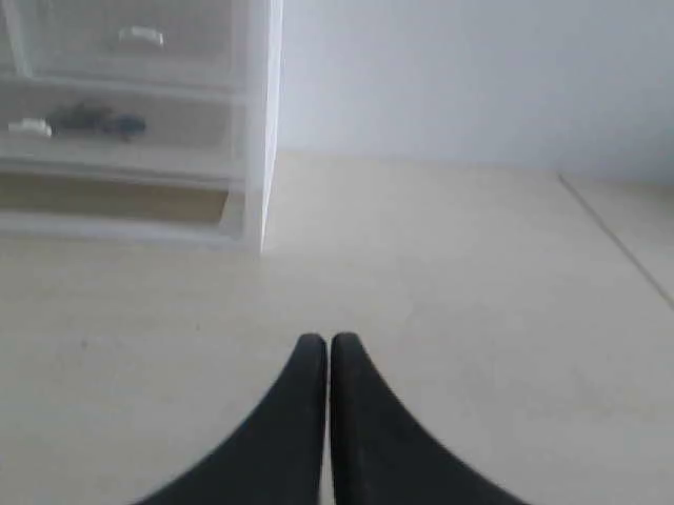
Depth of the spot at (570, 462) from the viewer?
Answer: 31.4cm
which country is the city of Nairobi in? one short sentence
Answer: Nairobi is in Kenya.
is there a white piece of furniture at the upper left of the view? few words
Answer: Yes, there is.
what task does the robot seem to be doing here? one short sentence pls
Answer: It's not clear, but the gripper seems to be moving over a bare surface near a white shelf or drawer unit, holding nothing visible.
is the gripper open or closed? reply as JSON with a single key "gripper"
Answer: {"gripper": "closed"}
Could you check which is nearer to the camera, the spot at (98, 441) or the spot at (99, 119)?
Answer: the spot at (98, 441)
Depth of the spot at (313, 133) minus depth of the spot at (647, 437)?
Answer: 33.1cm
